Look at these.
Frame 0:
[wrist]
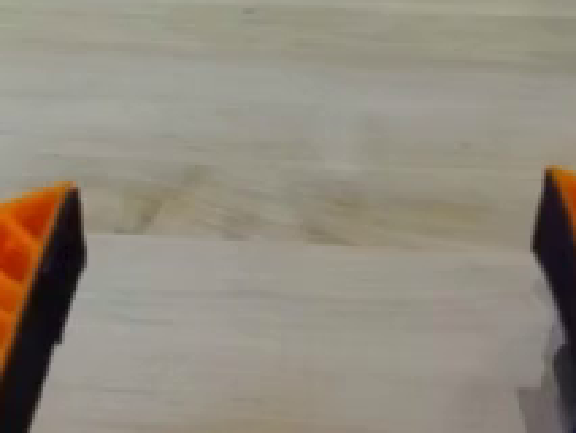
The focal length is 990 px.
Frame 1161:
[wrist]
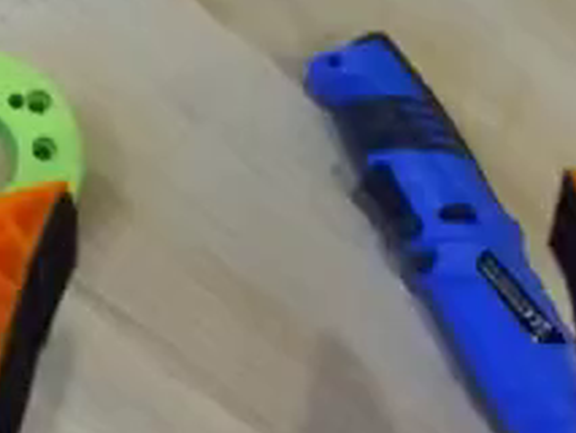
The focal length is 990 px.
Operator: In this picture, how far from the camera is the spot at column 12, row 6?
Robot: 413 mm
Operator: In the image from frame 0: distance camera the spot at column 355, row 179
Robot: 433 mm
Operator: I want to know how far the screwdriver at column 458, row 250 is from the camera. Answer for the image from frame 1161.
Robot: 421 mm
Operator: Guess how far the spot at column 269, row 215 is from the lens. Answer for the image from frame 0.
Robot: 418 mm
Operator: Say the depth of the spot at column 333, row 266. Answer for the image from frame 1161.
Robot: 442 mm
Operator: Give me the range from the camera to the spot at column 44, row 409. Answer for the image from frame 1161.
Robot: 390 mm
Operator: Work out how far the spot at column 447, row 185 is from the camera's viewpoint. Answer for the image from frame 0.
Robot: 430 mm
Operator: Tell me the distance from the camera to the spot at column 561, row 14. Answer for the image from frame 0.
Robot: 532 mm
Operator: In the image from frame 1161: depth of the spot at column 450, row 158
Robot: 430 mm
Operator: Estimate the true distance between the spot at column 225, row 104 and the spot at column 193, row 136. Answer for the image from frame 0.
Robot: 28 mm
